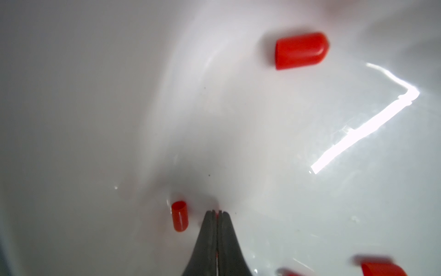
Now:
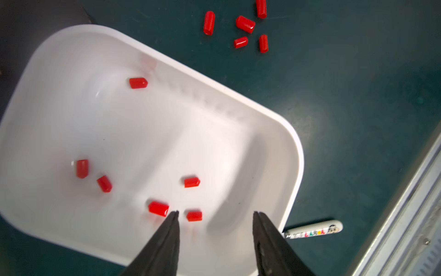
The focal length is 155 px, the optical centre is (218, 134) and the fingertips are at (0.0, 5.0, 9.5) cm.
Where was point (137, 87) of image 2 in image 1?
[293, 64]
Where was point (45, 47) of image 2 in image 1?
out of view
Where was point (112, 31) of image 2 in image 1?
out of view
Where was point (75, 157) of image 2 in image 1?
[169, 196]
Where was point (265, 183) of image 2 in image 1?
out of view
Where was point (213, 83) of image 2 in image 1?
out of view
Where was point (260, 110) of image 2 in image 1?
out of view
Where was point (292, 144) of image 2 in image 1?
out of view
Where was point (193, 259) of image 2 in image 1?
out of view
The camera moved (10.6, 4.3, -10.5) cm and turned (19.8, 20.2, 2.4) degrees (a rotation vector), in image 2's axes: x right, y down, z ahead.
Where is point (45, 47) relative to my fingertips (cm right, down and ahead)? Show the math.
In image 1: out of view, so can't triangulate
Depth ≈ 11.9 cm
Right of the camera ≈ -13.4 cm
Down from the camera ≈ -6.3 cm
From the fingertips = (right, down, depth) - fingertips = (-13.4, -6.3, 11.9) - (0.0, 5.0, 9.5) = (-13.4, -11.3, 2.4) cm
Between the fingers? no
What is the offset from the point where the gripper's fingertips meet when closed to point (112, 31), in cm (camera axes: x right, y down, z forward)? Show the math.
In image 1: out of view, so can't triangulate
Depth ≈ 12.4 cm
Right of the camera ≈ -8.5 cm
Down from the camera ≈ -7.7 cm
From the fingertips = (right, down, depth) - fingertips = (-8.5, -7.7, 12.4) - (0.0, 5.0, 9.5) = (-8.5, -12.7, 2.9) cm
Between the fingers? no
